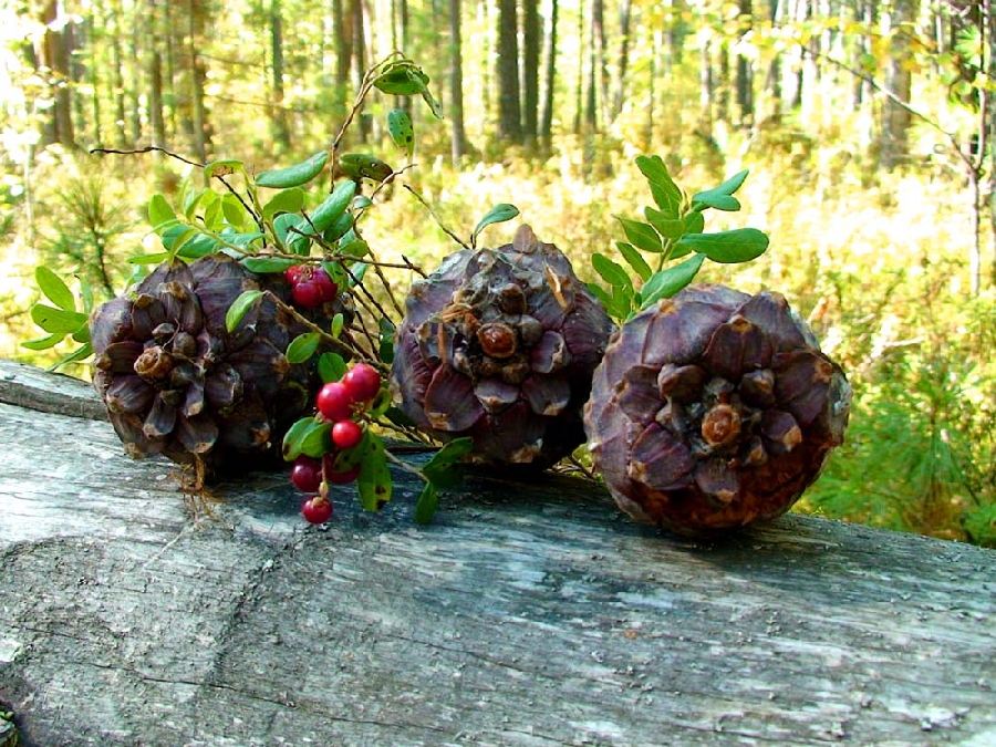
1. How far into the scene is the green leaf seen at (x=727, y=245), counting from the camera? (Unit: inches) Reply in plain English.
Measured from the camera, the green leaf seen at (x=727, y=245) is 13.3in away.
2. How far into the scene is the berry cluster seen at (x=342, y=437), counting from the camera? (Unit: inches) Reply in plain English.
Measured from the camera, the berry cluster seen at (x=342, y=437) is 12.7in away.
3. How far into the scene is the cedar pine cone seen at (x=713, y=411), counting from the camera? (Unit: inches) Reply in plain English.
Measured from the camera, the cedar pine cone seen at (x=713, y=411) is 11.5in away.
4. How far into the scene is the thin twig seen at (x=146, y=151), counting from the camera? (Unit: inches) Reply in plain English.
Measured from the camera, the thin twig seen at (x=146, y=151) is 14.1in away.
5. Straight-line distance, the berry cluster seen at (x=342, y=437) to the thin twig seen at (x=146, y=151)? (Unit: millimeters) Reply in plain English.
The distance from the berry cluster seen at (x=342, y=437) to the thin twig seen at (x=146, y=151) is 100mm.
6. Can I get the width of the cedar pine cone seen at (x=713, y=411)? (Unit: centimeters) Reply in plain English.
The real-world width of the cedar pine cone seen at (x=713, y=411) is close to 5.6cm.
